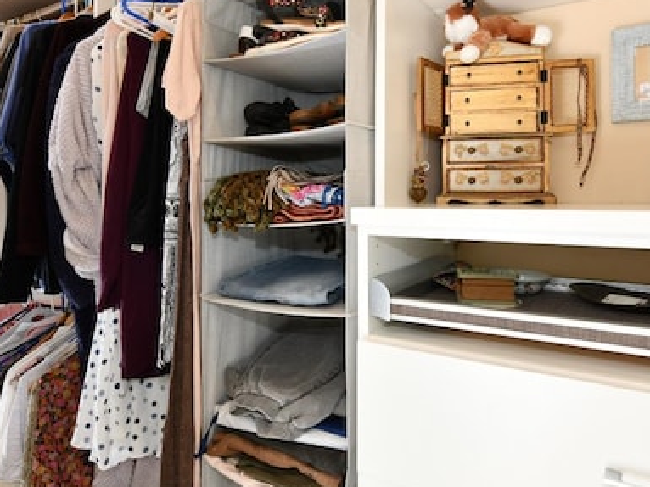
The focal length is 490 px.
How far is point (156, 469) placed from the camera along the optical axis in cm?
134

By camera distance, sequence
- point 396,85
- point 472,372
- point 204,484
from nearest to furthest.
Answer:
point 472,372 < point 396,85 < point 204,484

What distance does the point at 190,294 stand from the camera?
111 centimetres

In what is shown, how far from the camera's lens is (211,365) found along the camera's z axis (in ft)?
3.80

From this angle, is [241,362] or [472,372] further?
[241,362]

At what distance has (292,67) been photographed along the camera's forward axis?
1.14 m

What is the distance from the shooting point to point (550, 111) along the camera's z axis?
1.04 metres

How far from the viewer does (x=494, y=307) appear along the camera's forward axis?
775mm

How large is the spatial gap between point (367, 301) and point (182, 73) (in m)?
0.65

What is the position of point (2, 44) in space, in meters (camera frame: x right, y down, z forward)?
(-0.93, -0.57, 1.36)

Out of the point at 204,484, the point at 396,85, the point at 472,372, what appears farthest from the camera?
the point at 204,484

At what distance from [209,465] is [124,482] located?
365 millimetres

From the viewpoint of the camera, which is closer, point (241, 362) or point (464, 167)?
point (464, 167)

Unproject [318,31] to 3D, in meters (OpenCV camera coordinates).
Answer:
(-0.02, -0.45, 1.00)

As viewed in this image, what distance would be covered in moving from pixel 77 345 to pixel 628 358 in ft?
4.87

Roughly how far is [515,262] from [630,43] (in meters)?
0.50

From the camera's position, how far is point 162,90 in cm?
114

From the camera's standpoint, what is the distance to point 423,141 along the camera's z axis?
108 cm

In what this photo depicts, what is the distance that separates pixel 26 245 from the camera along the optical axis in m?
1.20

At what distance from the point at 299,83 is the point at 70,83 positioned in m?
0.58

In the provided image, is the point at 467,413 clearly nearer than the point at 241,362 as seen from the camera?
Yes

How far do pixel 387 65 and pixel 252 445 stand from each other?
842mm

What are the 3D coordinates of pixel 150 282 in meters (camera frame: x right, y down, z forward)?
(-0.41, 0.09, 1.15)
